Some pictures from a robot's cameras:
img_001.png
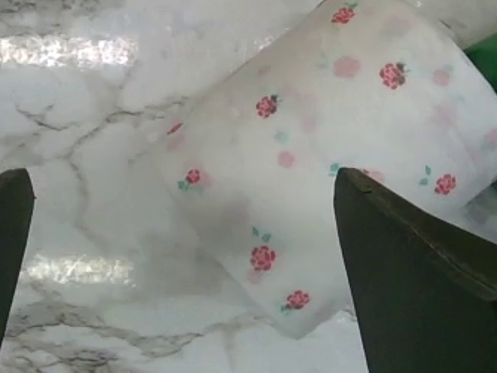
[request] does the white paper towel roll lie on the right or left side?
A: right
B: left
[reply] A
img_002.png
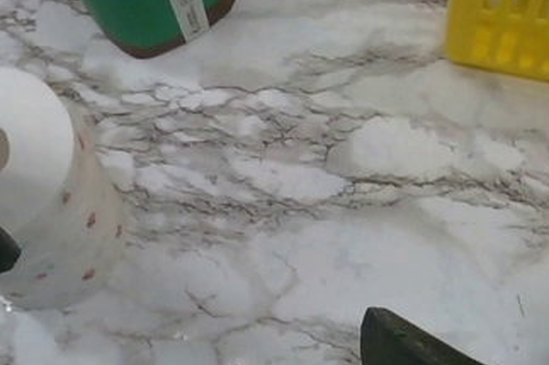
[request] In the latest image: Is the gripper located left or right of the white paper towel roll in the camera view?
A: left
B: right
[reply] B
